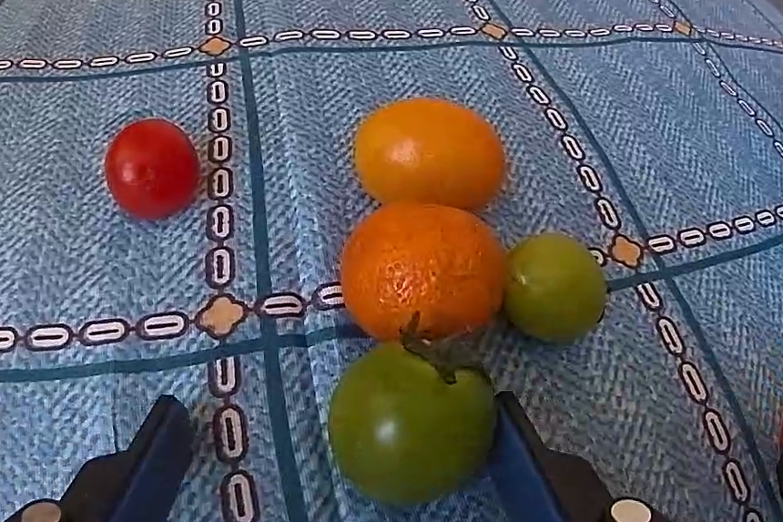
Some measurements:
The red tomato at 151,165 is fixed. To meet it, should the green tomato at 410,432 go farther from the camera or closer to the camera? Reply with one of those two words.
farther
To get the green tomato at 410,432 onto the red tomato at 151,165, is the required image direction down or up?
up
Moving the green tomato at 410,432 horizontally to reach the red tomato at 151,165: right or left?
left
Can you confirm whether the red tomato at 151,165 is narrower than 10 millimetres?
nope
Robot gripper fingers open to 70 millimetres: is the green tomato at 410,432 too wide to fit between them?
nope
